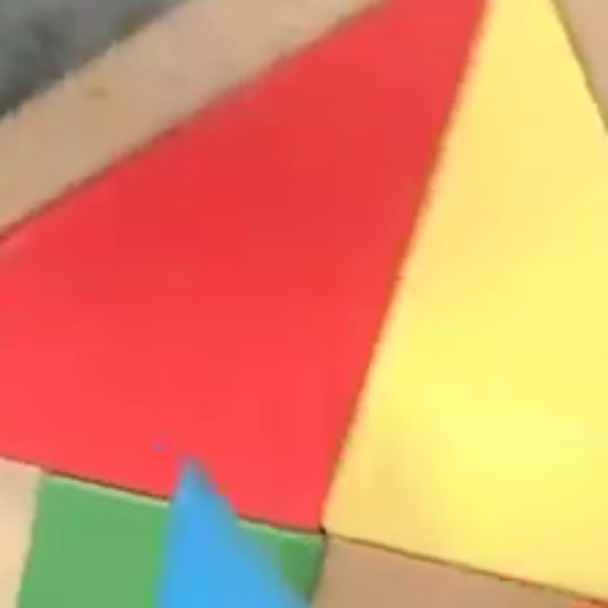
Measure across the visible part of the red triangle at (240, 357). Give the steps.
Physical size ~ 4.6 cm
Opposite edges: (121, 163), (325, 493)
Size in the image = sqrt((325 - 121)**2 + (493 - 163)**2) = 388 px
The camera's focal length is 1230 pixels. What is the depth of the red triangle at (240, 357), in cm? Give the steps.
Depth = focal length * physical size / size in the image = 1230 * 4.6 / 388 = 14.6 cm
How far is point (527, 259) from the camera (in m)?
0.14
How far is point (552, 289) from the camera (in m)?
0.14
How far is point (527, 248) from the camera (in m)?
0.14
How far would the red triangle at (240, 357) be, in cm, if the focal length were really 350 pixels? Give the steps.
Depth = focal length * physical size / size in the image = 350 * 4.6 / 388 = 4.1 cm
